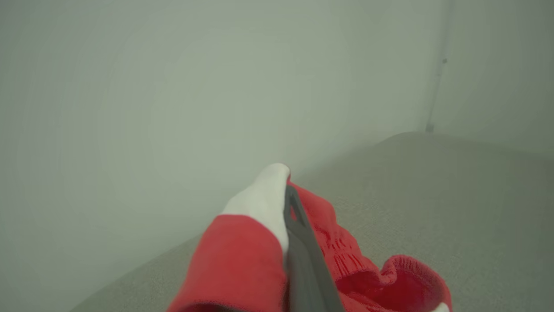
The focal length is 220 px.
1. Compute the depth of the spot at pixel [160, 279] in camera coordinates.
Approximately 274mm
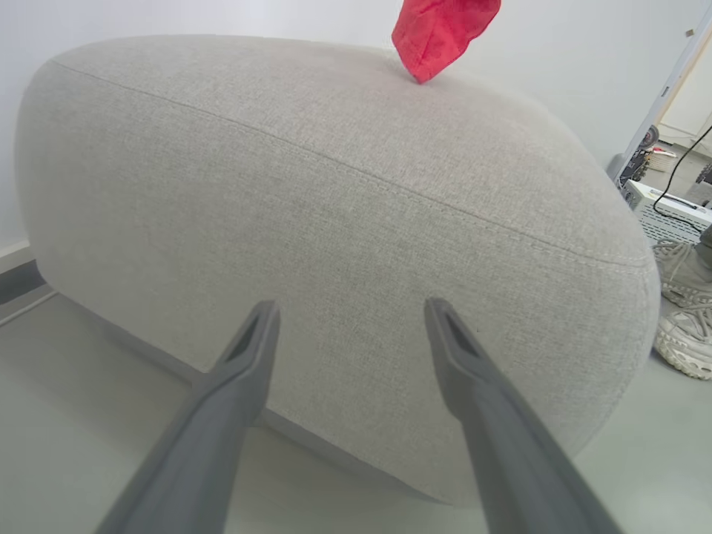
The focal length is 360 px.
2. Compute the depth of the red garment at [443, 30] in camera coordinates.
Approximately 318mm
